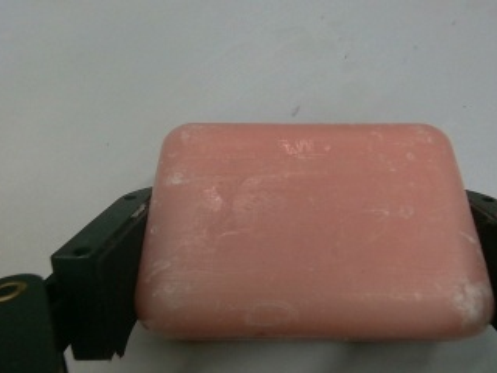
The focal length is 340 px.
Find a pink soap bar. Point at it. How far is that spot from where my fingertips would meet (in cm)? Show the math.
Where the fingertips would meet: pixel (297, 209), depth ≈ 11.4 cm
Pink soap bar: pixel (312, 243), depth ≈ 6.9 cm
Forward = object depth − fingertip depth = 6.9 − 11.4 = -4.5 cm
Right of the fingertips ≈ -0.1 cm
Down from the fingertips ≈ 0.4 cm
Total distance = √(forward² + right² + down²) = √((-4.5)² + (-0.1)² + 0.4²) = 4.5 cm
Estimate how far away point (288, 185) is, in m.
0.07
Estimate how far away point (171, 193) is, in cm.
7.4
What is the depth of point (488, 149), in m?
0.12
